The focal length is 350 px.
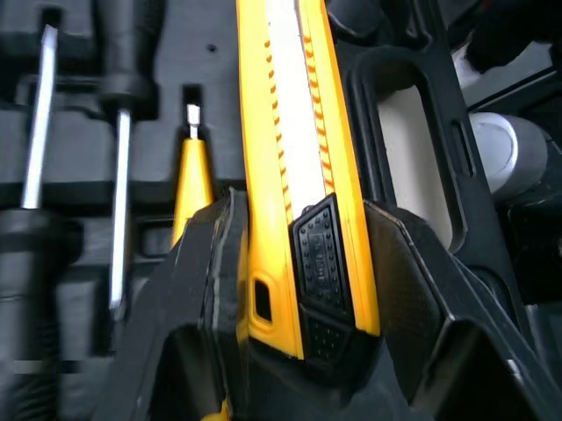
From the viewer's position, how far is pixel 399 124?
16.8 centimetres

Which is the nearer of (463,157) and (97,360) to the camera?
(97,360)

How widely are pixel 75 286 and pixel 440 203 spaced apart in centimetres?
14.7

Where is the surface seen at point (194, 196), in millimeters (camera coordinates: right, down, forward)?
(-29, -5, 115)

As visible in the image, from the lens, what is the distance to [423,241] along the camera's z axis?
69 millimetres

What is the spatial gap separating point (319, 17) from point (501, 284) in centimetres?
12.7

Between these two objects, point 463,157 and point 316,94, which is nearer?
point 316,94

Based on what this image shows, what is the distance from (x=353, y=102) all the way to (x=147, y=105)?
8.7 centimetres

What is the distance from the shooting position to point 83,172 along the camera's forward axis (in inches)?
4.43

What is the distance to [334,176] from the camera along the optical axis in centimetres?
8.9

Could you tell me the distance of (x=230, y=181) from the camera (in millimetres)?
121

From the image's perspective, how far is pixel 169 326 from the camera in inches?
2.21

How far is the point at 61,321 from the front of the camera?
3.98 inches

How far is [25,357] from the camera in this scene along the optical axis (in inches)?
3.75

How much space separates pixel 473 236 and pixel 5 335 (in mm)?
172

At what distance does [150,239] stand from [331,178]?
6.7 centimetres

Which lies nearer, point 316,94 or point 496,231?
point 316,94

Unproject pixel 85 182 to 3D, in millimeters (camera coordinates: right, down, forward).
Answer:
(-64, -9, 112)

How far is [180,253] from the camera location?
6.7 centimetres

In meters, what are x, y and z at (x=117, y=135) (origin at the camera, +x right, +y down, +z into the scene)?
(-0.058, -0.026, 0.120)

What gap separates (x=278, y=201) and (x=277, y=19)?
6.0 cm
